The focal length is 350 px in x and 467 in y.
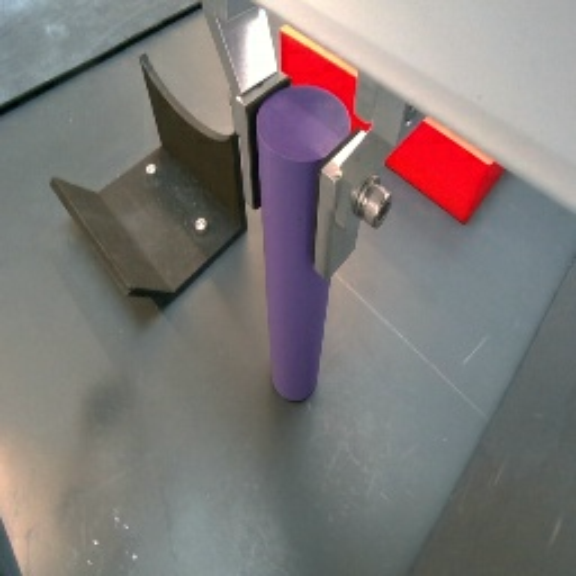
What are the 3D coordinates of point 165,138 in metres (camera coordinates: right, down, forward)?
(-0.108, -0.105, 0.326)

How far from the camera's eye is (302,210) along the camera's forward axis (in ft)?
0.451

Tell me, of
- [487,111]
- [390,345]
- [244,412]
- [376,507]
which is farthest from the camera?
[390,345]

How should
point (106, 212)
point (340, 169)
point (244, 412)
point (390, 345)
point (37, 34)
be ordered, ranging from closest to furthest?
point (340, 169), point (244, 412), point (390, 345), point (106, 212), point (37, 34)

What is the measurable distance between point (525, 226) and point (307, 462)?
244 millimetres

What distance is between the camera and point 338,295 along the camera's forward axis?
271mm

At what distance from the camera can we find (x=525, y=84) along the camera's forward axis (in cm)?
5.7

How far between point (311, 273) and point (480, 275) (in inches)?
7.27

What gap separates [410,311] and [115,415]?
215 millimetres

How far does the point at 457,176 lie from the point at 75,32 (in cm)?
43.9

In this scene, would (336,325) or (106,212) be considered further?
(106,212)

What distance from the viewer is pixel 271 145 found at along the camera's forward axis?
0.412 feet

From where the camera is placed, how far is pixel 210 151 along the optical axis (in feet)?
0.887

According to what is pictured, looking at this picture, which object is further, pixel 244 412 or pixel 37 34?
pixel 37 34

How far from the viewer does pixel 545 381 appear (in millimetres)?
213

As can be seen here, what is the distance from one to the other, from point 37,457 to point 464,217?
0.344 metres

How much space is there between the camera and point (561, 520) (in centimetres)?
15.9

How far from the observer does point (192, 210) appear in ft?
0.994

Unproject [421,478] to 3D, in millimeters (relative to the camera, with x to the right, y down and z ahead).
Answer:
(85, 87, 211)

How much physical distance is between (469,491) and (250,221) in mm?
215

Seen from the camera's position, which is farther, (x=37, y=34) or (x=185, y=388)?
(x=37, y=34)

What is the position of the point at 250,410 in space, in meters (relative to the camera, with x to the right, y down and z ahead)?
(-0.020, 0.061, 0.231)

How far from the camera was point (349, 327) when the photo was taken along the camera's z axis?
0.258 metres
